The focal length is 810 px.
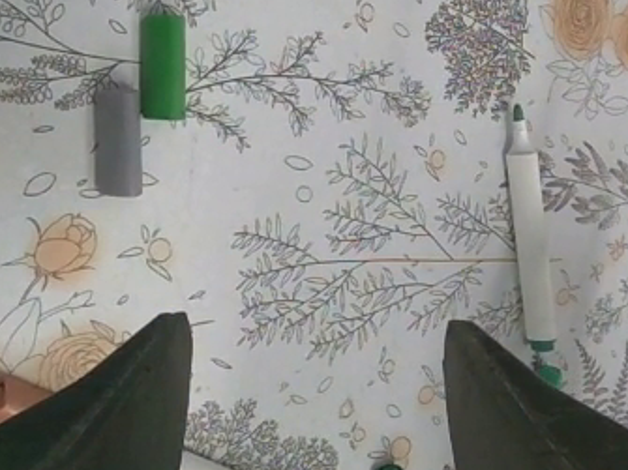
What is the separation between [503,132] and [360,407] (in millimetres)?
126

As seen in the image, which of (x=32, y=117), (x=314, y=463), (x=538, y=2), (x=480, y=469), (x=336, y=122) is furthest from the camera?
(x=538, y=2)

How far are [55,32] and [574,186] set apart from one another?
237 mm

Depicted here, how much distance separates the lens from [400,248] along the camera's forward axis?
12.15 inches

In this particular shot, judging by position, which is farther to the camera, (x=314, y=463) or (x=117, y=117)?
(x=314, y=463)

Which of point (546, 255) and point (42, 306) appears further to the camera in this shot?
point (546, 255)

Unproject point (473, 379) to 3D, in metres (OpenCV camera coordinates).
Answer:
(0.024, 0.022, 0.120)

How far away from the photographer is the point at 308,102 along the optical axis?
0.27 metres

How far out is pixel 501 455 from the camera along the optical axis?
0.332 feet

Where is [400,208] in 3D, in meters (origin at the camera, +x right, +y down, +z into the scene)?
(0.033, -0.010, 0.305)

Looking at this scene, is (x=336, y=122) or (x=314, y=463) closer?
(x=336, y=122)

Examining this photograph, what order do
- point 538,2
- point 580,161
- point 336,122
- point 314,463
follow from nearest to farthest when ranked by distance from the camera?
point 336,122, point 314,463, point 538,2, point 580,161

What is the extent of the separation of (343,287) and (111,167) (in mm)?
102

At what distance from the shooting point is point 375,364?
0.31 m

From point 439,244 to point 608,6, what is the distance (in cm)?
13.7

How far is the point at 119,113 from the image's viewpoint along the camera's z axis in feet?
0.76

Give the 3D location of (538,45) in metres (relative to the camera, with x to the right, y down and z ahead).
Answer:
(0.094, -0.079, 0.333)

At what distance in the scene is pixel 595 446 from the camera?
0.282ft

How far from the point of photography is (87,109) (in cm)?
23.1

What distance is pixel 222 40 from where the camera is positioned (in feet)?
0.82

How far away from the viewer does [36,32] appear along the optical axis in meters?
0.22

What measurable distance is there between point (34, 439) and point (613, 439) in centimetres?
6.5

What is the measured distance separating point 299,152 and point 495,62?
0.10 m
